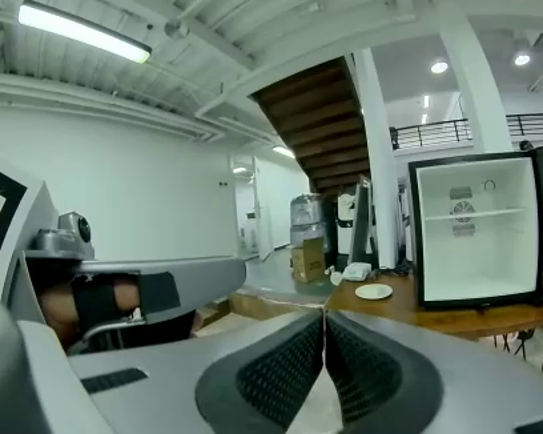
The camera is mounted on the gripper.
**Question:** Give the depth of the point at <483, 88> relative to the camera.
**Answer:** Approx. 1.46 metres

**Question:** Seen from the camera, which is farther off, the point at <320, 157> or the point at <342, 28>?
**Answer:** The point at <320, 157>

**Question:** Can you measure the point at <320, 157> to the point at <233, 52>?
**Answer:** Approx. 3.86 metres

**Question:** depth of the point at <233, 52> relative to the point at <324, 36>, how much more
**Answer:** Approx. 0.53 metres

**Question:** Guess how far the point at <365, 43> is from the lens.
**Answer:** Approx. 2.70 metres

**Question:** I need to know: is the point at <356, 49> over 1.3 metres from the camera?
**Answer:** Yes

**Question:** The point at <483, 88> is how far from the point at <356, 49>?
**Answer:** Approx. 2.41 metres

